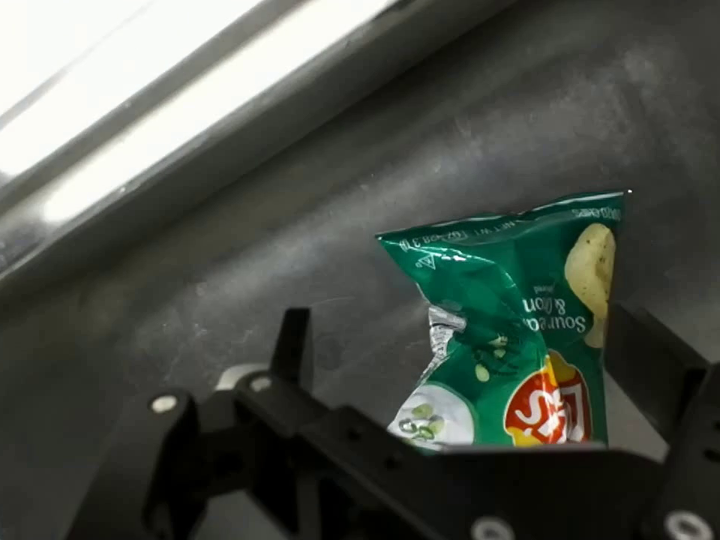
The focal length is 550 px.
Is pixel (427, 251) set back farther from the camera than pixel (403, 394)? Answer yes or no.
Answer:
No.
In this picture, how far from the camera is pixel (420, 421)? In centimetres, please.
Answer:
24.5
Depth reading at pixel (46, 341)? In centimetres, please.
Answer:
28.7
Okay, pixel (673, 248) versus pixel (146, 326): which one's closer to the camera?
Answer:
pixel (673, 248)
